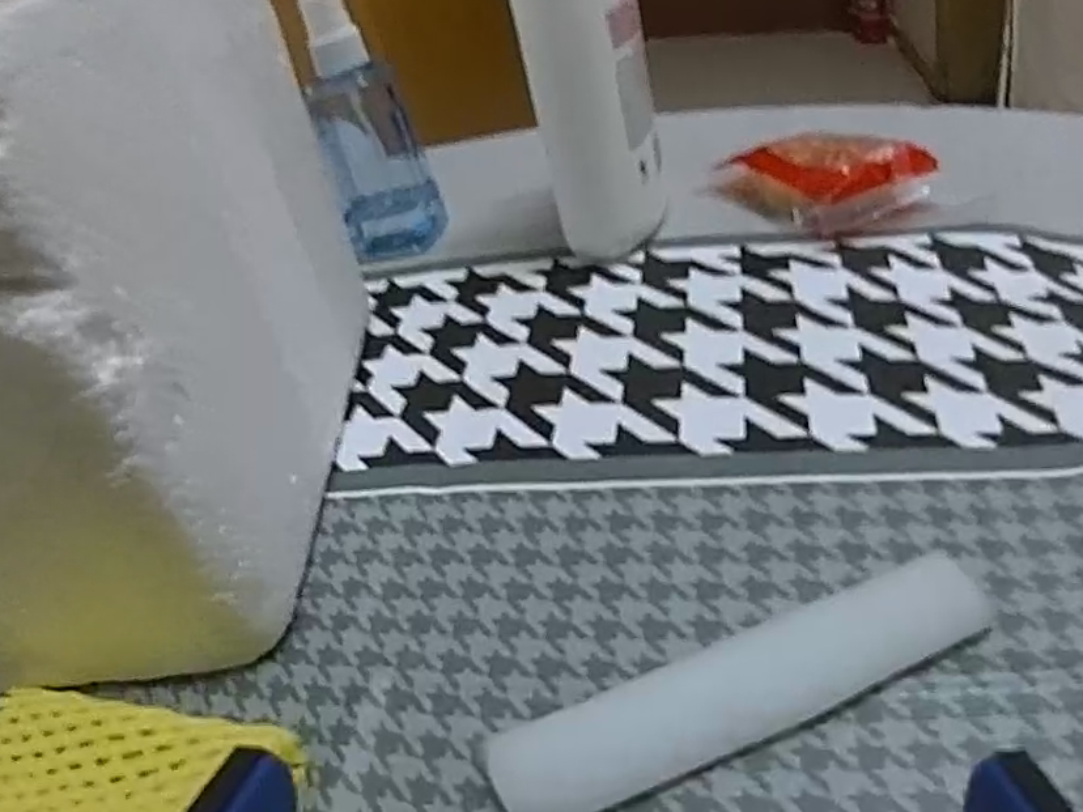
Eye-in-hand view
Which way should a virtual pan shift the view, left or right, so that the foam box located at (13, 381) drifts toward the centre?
left
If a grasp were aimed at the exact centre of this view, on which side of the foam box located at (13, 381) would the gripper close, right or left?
right
